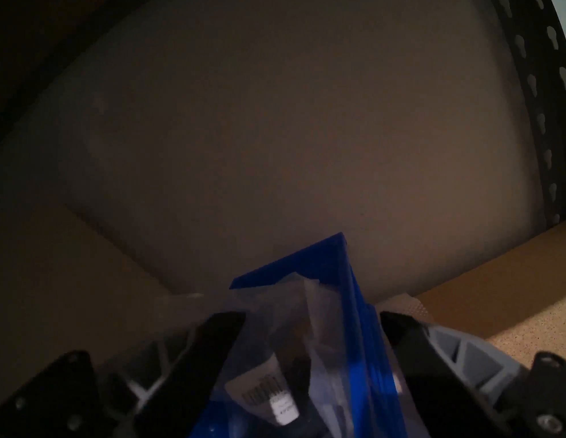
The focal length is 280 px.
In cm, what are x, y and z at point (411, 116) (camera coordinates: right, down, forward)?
(11.3, -9.3, 23.6)

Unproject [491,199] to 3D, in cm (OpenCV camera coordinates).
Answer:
(21.3, -2.3, 25.6)

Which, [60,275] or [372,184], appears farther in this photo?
[372,184]

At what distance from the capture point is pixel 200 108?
23.6 centimetres

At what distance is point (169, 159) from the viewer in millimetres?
250

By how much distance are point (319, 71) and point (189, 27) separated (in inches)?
4.32

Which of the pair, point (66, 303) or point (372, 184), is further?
point (372, 184)

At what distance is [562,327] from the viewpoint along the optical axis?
15.5 centimetres

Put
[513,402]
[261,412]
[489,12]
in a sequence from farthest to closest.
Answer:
[489,12] > [261,412] > [513,402]

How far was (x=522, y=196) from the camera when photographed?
252mm

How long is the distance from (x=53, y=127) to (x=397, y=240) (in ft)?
1.15

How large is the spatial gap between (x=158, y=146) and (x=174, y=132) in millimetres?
20

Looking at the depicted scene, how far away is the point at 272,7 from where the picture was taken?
0.689 ft

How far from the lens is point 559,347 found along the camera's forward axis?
0.14m

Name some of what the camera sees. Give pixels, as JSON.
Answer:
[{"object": "case", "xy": [359, 357]}]

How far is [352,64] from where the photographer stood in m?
0.22

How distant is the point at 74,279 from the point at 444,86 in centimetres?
33.6

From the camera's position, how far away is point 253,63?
22.5 cm
